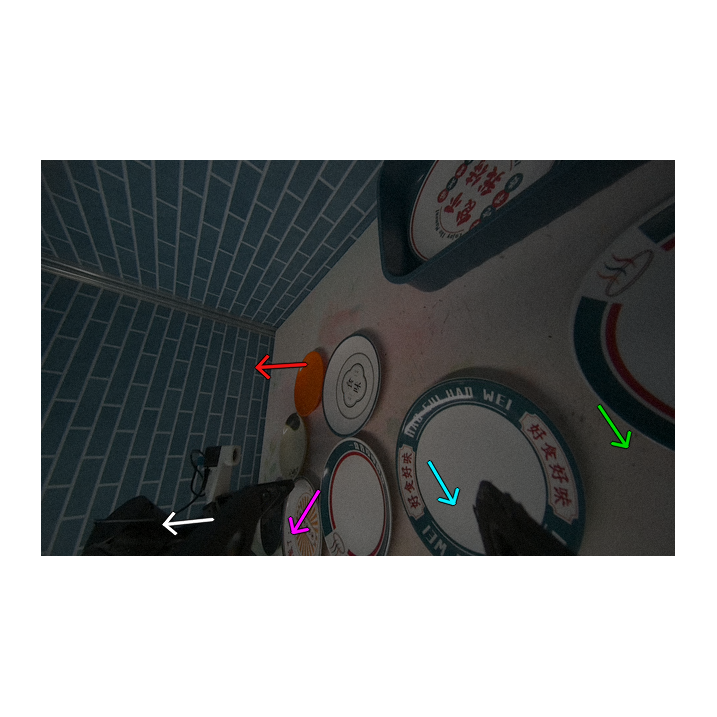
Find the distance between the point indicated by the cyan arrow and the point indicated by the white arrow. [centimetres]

36.8 cm

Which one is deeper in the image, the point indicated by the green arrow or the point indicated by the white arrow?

The point indicated by the white arrow

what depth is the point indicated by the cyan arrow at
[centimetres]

25.0 cm

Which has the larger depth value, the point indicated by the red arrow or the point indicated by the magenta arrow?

The point indicated by the red arrow

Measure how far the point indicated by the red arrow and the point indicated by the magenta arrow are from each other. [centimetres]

58.7 cm

